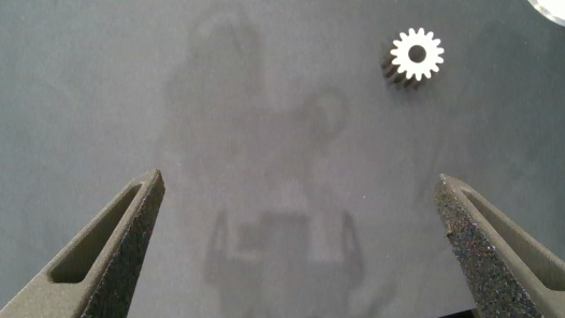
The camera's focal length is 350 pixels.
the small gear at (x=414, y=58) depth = 29.3 centimetres
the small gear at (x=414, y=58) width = 4.0 centimetres
